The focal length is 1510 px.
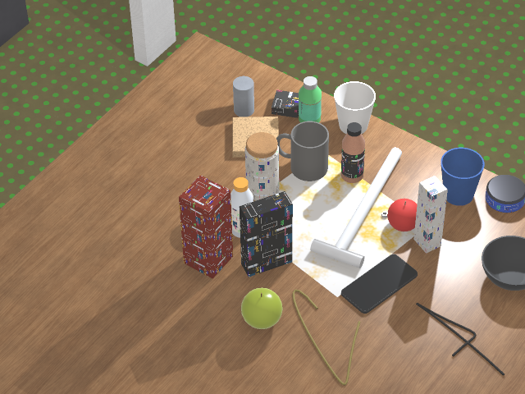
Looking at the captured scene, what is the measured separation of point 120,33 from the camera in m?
4.925

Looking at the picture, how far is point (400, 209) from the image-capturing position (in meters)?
3.121

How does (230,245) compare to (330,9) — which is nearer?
(230,245)

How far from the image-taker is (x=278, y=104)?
11.113ft

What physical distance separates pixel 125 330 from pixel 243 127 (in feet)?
1.936

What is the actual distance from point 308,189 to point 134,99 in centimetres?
48.0

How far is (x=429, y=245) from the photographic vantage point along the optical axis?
310.9 cm

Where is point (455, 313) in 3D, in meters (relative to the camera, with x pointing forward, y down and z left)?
(3.016, 0.231, -0.385)

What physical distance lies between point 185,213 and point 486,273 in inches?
24.14

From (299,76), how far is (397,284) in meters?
1.813

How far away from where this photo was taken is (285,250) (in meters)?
3.073

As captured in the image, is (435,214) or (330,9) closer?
(435,214)

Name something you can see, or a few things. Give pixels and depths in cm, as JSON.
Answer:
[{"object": "jar", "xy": [262, 165], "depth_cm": 313.4}, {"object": "box", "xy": [285, 103], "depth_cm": 338.9}]

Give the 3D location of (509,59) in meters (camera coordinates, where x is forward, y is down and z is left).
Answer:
(4.818, -0.437, -0.787)

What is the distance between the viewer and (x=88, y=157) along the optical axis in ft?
10.891

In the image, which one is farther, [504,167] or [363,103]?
[504,167]

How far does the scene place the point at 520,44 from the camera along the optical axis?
4.865 meters

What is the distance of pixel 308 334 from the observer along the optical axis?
2980 mm
